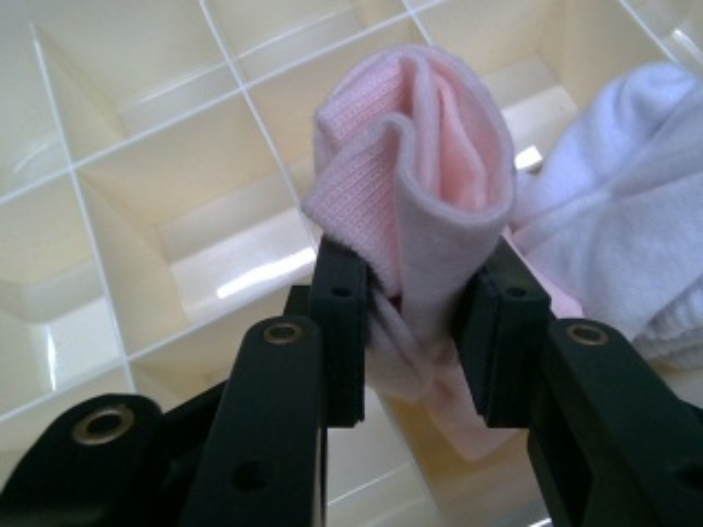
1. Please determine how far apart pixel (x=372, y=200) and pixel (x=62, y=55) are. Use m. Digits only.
0.153
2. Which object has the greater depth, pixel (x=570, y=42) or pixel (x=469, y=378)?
pixel (x=570, y=42)
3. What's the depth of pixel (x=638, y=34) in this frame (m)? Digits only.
0.136
